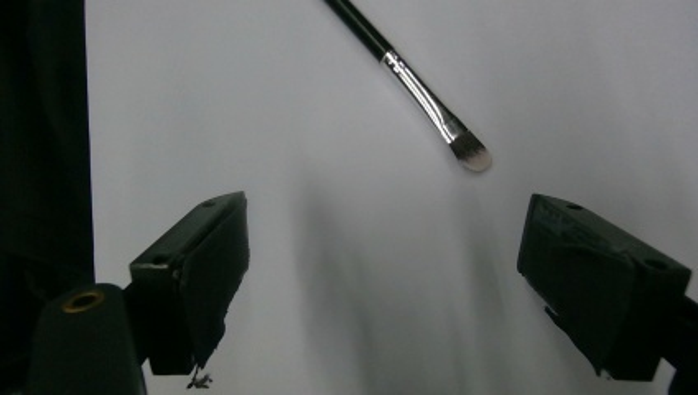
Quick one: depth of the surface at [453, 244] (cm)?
12.3 cm
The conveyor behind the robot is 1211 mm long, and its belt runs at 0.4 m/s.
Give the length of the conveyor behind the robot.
1211 mm
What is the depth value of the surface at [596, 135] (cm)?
12.3 cm
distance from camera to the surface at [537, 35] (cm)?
13.2 cm
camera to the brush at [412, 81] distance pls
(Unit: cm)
13.5 cm
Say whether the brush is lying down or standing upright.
Lying down
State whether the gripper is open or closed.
The gripper is open.
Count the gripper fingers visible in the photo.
There are two gripper fingers.
